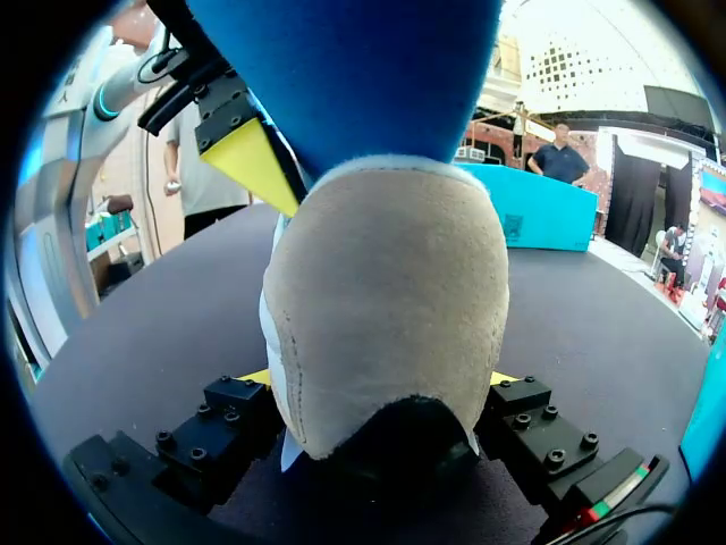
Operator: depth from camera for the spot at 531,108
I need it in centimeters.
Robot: about 399.2 centimeters
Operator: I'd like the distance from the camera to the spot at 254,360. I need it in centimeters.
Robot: about 14.6 centimeters
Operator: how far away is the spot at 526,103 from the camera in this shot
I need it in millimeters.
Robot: about 3992 millimeters
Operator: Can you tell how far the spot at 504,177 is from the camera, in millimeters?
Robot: about 325 millimeters
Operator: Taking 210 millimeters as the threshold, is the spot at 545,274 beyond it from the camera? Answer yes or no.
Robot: yes
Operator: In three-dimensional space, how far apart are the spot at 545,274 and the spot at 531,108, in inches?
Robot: about 268.0 inches
